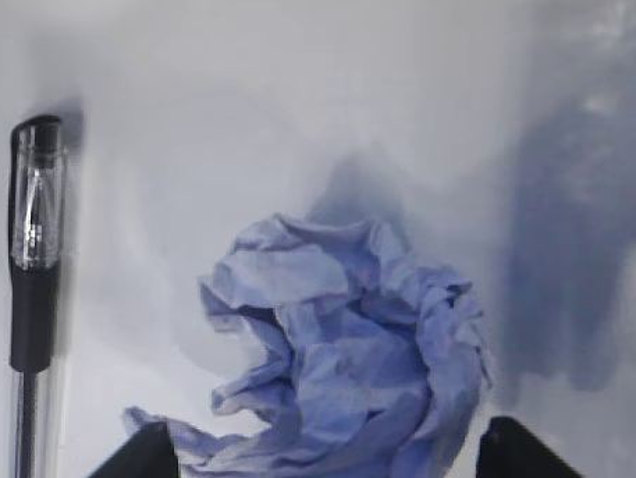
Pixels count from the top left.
Depth aside, aligning with the crumpled bluish waste paper seen at (347, 399) needs a move of 4mm right and 10mm up.
The picture puts the crumpled bluish waste paper seen at (347, 399) at a depth of 115mm.
